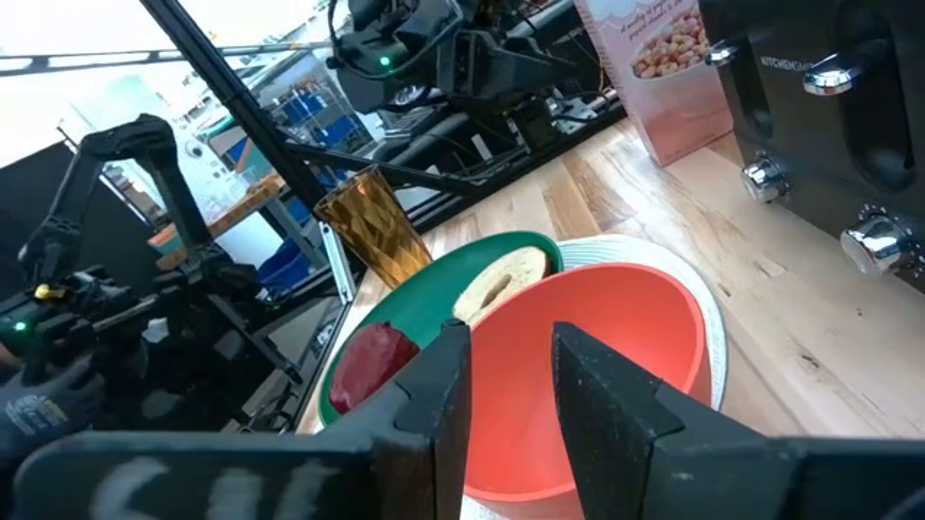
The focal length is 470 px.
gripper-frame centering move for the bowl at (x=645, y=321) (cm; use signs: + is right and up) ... [9, -7]
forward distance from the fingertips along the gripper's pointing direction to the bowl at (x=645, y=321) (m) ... 0.14
